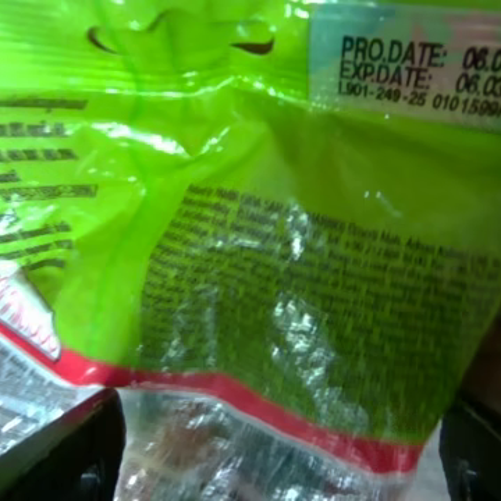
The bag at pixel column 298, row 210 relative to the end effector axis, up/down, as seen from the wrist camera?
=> Shift 0.045 meters up to line up.
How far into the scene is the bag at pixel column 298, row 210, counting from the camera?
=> I'd estimate 0.078 meters.
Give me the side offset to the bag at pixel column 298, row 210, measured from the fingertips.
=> Probably 0.003 meters to the right.
